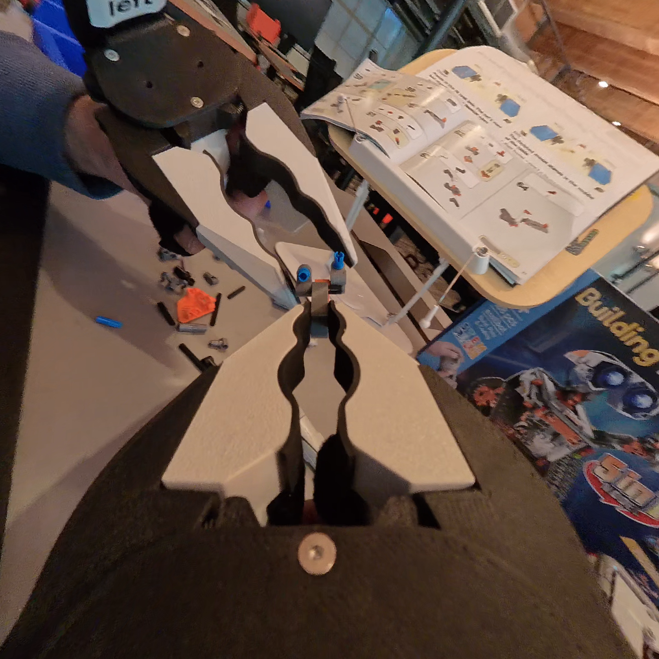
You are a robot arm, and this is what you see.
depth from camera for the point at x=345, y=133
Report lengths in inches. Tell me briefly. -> The depth of the point at x=345, y=133 is 15.7 in.
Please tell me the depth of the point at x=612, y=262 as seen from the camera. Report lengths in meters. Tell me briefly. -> The point at x=612, y=262 sits 5.077 m from the camera.
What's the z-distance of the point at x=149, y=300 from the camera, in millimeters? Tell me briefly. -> Looking through the camera, the point at x=149, y=300 is about 268 mm away.
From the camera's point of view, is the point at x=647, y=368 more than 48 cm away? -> no
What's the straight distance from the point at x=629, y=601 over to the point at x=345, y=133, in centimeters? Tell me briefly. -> The distance from the point at x=629, y=601 to the point at x=345, y=133 is 47.3 cm.
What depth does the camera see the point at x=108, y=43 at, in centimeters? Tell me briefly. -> The point at x=108, y=43 sits 15.5 cm from the camera.
